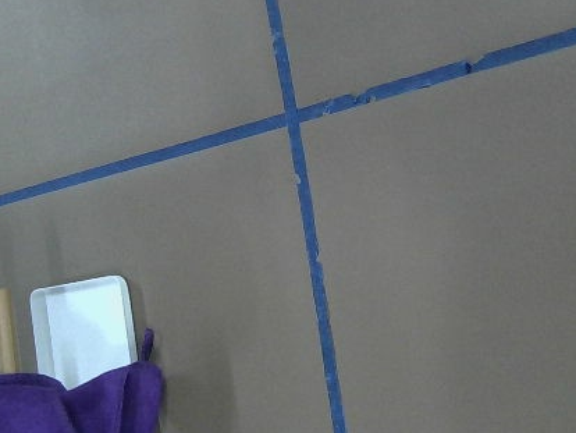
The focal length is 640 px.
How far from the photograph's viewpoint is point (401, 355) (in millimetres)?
427

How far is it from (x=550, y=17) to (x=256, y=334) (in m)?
0.292

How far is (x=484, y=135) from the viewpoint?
1.322ft

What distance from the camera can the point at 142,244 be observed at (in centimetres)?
53.3

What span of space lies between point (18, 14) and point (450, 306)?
47.3 cm

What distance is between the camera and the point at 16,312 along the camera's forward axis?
1.984 ft

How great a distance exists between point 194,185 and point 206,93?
0.072 metres

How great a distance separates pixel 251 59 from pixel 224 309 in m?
0.191

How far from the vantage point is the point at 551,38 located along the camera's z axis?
0.386 meters

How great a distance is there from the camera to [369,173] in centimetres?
44.0

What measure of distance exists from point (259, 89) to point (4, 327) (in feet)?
0.823

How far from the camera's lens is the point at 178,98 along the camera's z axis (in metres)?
0.518

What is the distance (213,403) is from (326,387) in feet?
0.325

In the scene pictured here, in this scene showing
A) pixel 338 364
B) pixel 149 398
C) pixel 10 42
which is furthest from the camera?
pixel 10 42

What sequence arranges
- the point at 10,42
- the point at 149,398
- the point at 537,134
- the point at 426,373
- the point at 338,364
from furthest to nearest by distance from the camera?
the point at 10,42
the point at 149,398
the point at 338,364
the point at 426,373
the point at 537,134

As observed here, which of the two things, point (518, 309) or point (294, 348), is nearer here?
point (518, 309)

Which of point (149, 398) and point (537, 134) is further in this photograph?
point (149, 398)

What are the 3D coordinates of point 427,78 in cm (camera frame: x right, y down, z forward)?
(9.2, -9.0, 42.1)

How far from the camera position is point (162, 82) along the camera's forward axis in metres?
0.525

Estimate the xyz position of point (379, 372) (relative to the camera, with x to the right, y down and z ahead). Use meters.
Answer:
(0.062, 0.106, 0.434)

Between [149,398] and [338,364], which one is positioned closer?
[338,364]

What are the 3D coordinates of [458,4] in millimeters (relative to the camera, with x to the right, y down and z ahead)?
(109, -136, 412)

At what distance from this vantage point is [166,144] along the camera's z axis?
52.3 centimetres
